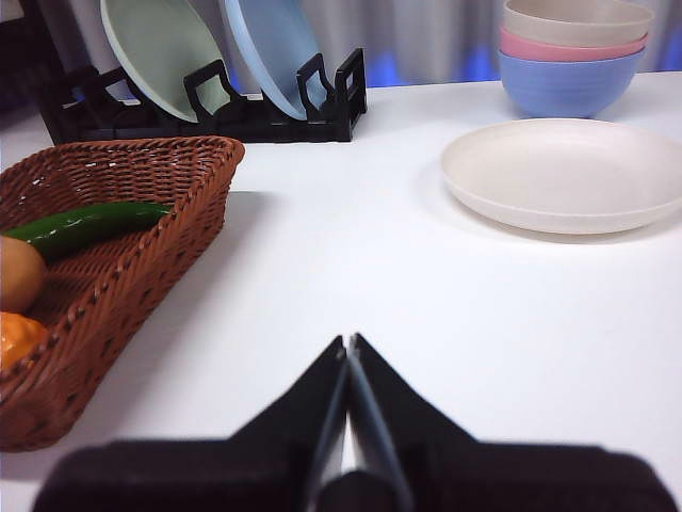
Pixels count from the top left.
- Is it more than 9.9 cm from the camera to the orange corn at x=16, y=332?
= yes
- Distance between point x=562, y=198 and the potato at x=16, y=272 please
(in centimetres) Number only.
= 39.3
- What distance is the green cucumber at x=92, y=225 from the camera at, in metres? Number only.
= 0.372
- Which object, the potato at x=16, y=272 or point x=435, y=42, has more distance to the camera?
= point x=435, y=42
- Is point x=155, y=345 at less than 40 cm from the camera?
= yes
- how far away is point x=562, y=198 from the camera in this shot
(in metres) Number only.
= 0.396
